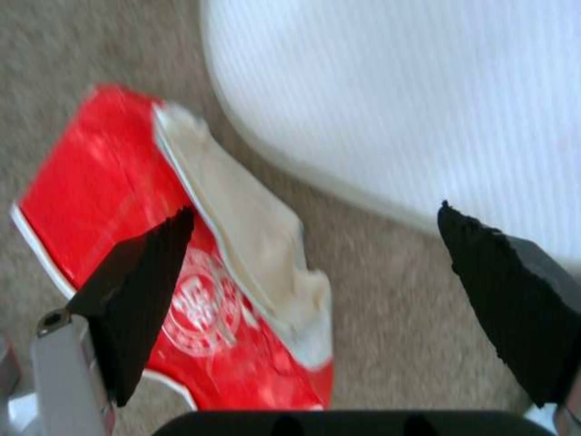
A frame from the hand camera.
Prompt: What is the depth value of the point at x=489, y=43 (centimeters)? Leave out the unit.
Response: 13.3

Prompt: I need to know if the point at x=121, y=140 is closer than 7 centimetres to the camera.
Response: No.

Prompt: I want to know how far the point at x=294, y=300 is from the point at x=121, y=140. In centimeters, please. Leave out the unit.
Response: 9.5

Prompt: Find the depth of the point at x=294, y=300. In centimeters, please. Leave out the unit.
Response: 13.7

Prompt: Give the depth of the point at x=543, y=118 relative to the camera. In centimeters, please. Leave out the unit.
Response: 13.8

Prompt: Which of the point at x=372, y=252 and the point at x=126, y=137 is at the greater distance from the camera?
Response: point at x=372, y=252

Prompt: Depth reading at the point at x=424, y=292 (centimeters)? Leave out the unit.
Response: 16.1

